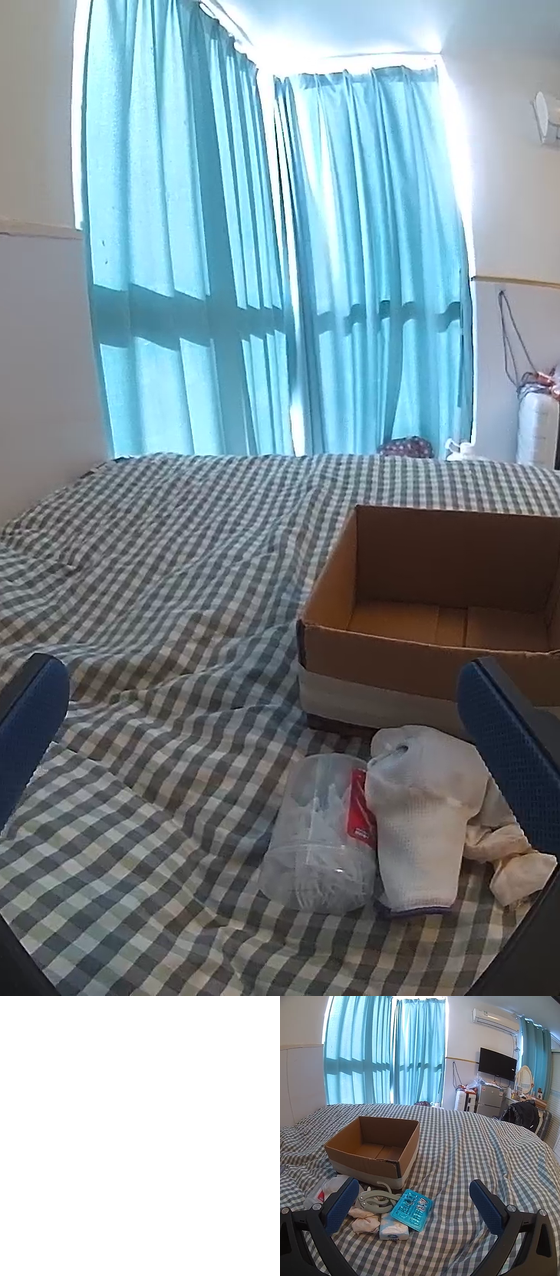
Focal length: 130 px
Give the depth of the checked bed at x=479, y=1157 relative to the camera. Measure in centimeters. Just the number. 40.2
Give the depth of the cardboard box at x=374, y=1147 relative to the camera. Measure in centimeters. Just the number. 45.7
Give the depth of the spot at pixel x=464, y=1194 relative to the camera. Measure in centimeters. Just the number. 27.9
Give the depth of the spot at pixel x=453, y=1232 relative to the camera. Measure in centimeters. Just the number. 19.5
Give the depth of the spot at pixel x=366, y=1150 relative to the camera. Measure in centimeters. Just the number. 43.4
Give the depth of the spot at pixel x=406, y=1141 relative to the camera. Measure in centimeters. Just the number. 44.0
depth from camera for the spot at pixel x=455, y=1197
Measure in centimeters. Just the number. 27.3
Quick one: the spot at pixel x=441, y=1138 nearer the lens than the spot at pixel x=403, y=1073? yes
